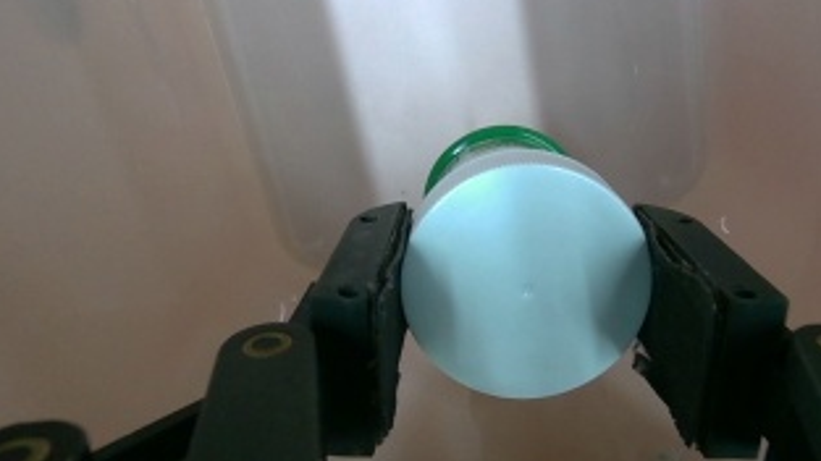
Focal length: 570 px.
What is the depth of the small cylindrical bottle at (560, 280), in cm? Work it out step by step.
Real size ≈ 3.8 cm
Opposite edges: (407, 246), (645, 300)
Size in pixels = sqrt((645 - 407)^2 + (300 - 246)^2) = 244 px
Distance from the camera = focal length * real size / size in pixels = 570 * 3.8 / 244 = 8.9 cm
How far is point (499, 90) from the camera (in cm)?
17.4
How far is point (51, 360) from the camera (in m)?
0.199
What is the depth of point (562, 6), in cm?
16.8
